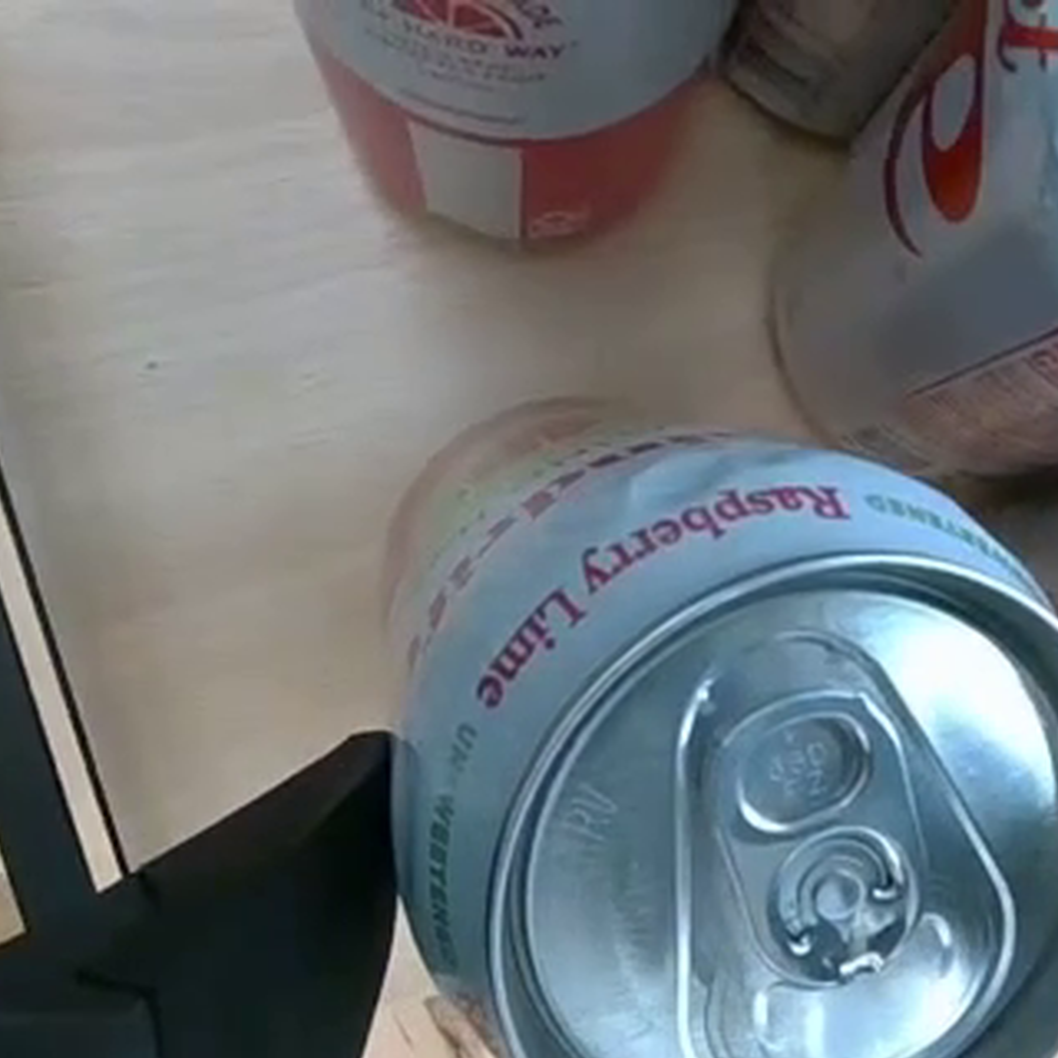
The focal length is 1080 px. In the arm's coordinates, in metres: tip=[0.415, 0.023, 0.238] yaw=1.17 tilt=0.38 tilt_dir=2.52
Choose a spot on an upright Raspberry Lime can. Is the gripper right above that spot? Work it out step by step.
Upright Raspberry Lime can: at (758, 824)
Where the gripper would land: (762, 776)
Gap right in the image ≈ -0.004 m
Gap up in the image ≈ 0.000 m
Image right, in the arm's axes = (cos(yaw), sin(yaw)) = (cos(1.17), sin(1.17)) = (0.390, 0.921)
Image up, in the arm's axes = (-sin(yaw), cos(yaw)) = (-0.921, 0.390)
Move = gap right · image right + gap up · image up = -0.004 · (0.390, 0.921) + 0.000 · (-0.921, 0.390) = (-0.002, -0.004) m
New position = tip + move = (0.415, 0.023) + (-0.002, -0.004) = (0.413, 0.019) m
Length of the move = √((-0.002)² + (-0.004)²) = 0.004 m
Lined up (within 0.02 m)? 0.004 < 0.02, so yes
